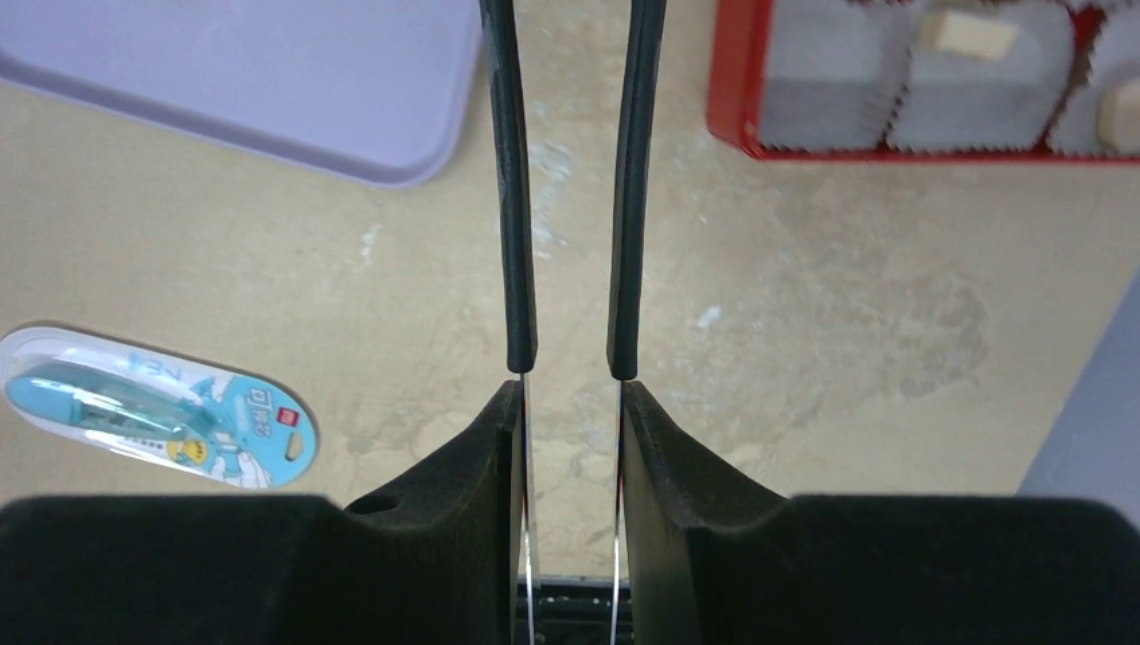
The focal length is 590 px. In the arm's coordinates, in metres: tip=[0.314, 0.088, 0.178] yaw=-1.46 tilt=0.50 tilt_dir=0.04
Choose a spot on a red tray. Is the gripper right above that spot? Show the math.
Red tray: pixel (730, 114)
Spot straight below the gripper: (564, 236)
Error right in the image ≈ 0.070 m
Error up in the image ≈ 0.062 m
Image right, in the arm's axes = (cos(yaw), sin(yaw)) = (cos(-1.46), sin(-1.46)) = (0.111, -0.994)
Image up, in the arm's axes = (-sin(yaw), cos(yaw)) = (0.994, 0.111)
Move = error right * image right + error up * image up = 0.070 * (0.111, -0.994) + 0.062 * (0.994, 0.111) = (0.069, -0.063) m
Target = tip + move = (0.314, 0.088) + (0.069, -0.063) = (0.383, 0.025) m
Distance to move = sqrt(0.069^2 + (-0.063)^2) = 0.093 m
Lined up (within 0.02 m)? 0.093 >= 0.02, so no
